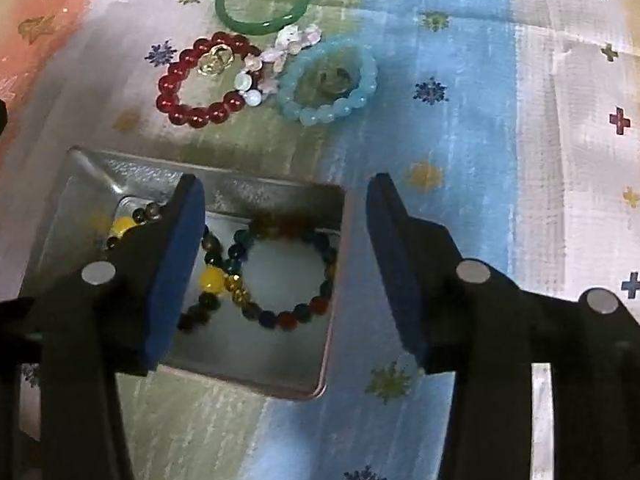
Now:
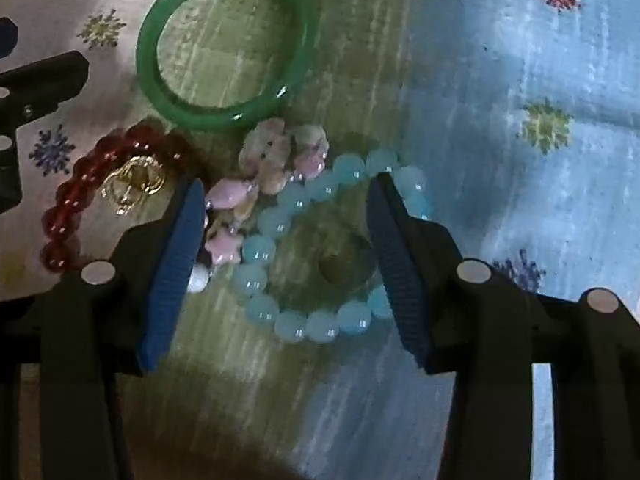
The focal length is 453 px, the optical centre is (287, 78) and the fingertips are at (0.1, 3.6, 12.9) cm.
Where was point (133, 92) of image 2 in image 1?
[212, 22]
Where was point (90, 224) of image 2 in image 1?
[189, 85]
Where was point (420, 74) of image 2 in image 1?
[366, 4]
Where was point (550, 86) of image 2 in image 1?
[437, 4]
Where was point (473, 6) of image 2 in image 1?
out of view
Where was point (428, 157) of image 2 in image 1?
[372, 38]
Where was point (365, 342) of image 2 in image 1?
[351, 120]
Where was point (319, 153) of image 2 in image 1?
[317, 35]
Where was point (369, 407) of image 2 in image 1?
[358, 159]
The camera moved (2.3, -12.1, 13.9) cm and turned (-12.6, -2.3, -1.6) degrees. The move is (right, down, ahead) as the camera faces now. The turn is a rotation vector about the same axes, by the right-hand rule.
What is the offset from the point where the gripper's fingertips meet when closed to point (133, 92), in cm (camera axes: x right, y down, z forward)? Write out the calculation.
Match in image 1: (212, 22)
Lens distortion: small
Without the rotation = (212, 22) rotated by (12.6, 2.3, 1.6) degrees = (230, -85)
Disparity in y = -85 - 92 = -177 px
Pixels from centre = -85 - 78 = -163 px
Depth = (focal length * move down - pixels from centre * move ahead) / disparity = (453 * (-12.1) - (-163) * 13.9) / (-177) = (-5481.3 - (-2265.7)) / (-177) = -3215.6 / (-177) = 18.2 cm
Right of the camera ≈ -6.4 cm
Down from the camera ≈ 0.6 cm
Offset = (right, down, depth) - fingertips = (-6.4, 0.6, 18.2) - (0.1, 3.6, 12.9) = (-6.5, -3.0, 5.3) cm
Is that point where the fingertips would close? no
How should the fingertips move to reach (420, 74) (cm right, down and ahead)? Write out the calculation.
Match in image 1: (366, 4)
Lens distortion: small
Without the rotation = (366, 4) rotated by (12.6, 2.3, 1.6) degrees = (394, -102)
Disparity in y = -102 - 74 = -176 px
Pixels from centre = -102 - 78 = -180 px
Depth = (focal length * move down - pixels from centre * move ahead) / disparity = (453 * (-12.1) - (-180) * 13.9) / (-176) = (-5481.3 - (-2502)) / (-176) = -2979.3 / (-176) = 16.9 cm
Right of the camera = (x - centre x) * depth / focal length = (420 - 287) * 16.9 / 453 = 5.0 cm
Down from the camera = (y - centre y) * depth / focal length = (74 - 78) * 16.9 / 453 = -0.1 cm
Offset = (right, down, depth) - fingertips = (5.0, -0.1, 16.9) - (0.1, 3.6, 12.9) = (4.9, -3.7, 4.0) cm
Is that point where the fingertips would close? no
